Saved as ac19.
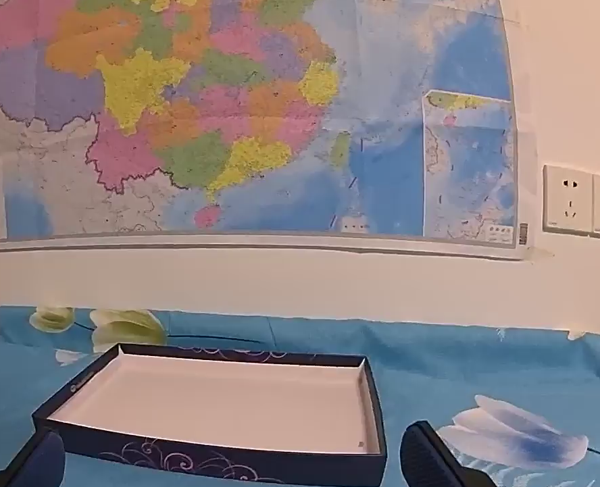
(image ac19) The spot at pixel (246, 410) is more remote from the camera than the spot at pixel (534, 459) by 0.09 metres.
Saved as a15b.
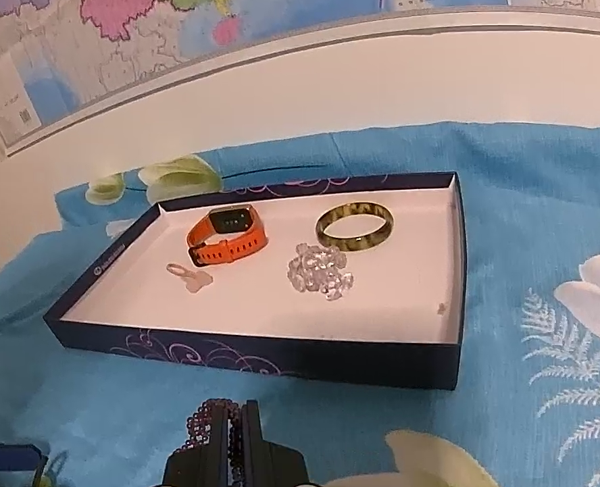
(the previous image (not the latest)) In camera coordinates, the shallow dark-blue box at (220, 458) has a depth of 0.27 metres.
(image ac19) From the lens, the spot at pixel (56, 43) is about 0.52 metres away.
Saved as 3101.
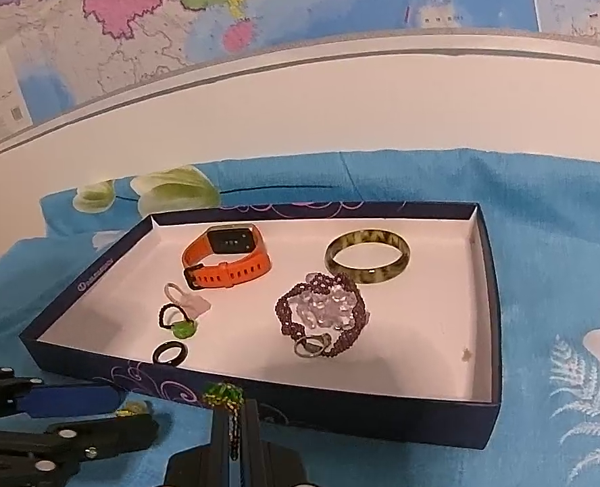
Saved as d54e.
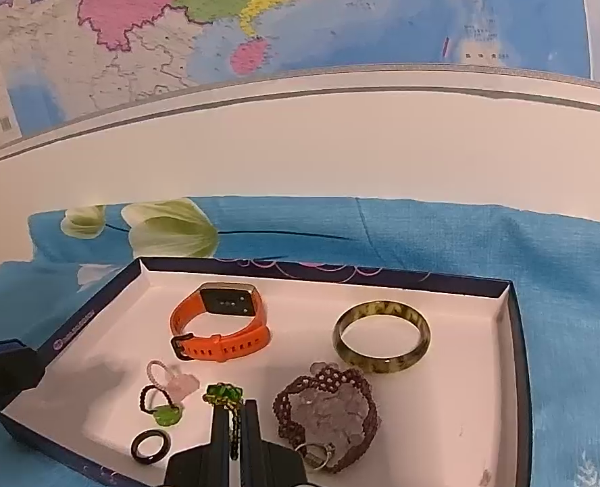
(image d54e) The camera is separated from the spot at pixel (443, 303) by 0.26 metres.
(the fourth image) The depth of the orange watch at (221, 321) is 0.29 metres.
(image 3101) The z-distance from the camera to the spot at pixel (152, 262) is 0.36 metres.
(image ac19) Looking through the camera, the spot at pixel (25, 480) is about 0.06 metres away.
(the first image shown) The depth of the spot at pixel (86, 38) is 0.52 metres.
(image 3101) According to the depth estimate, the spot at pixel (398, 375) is 0.20 metres from the camera.
